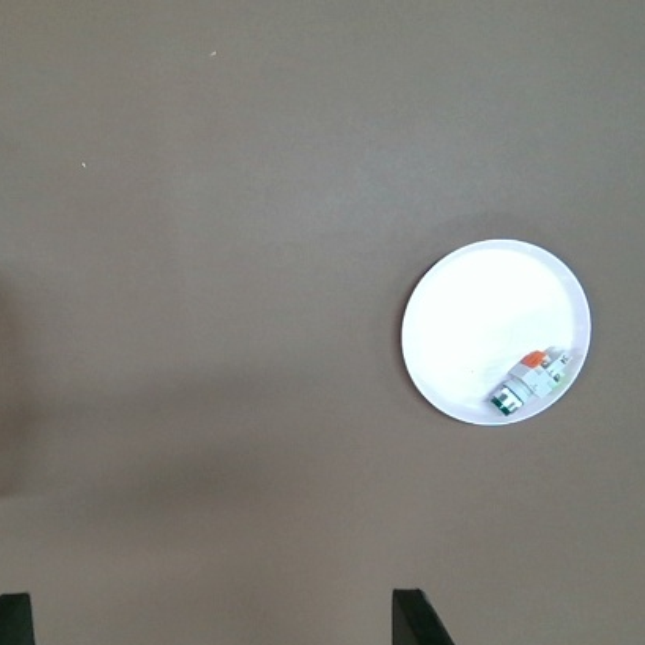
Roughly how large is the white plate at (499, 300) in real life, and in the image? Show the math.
Actual size ≈ 18.5 cm
Edge pixels: (402, 332), (590, 332)
Size in the image = 590 - 402 = 188 px
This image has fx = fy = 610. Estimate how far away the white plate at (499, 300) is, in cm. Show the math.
Depth = focal length × actual size / size in the image = 610 × 18.5 / 188 = 60.0 cm
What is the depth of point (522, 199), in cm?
59.8
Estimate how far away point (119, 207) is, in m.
0.621
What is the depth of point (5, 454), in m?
0.671
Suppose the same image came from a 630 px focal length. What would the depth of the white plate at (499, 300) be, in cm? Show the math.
Depth = focal length × actual size / size in the image = 630 × 18.5 / 188 = 62.0 cm
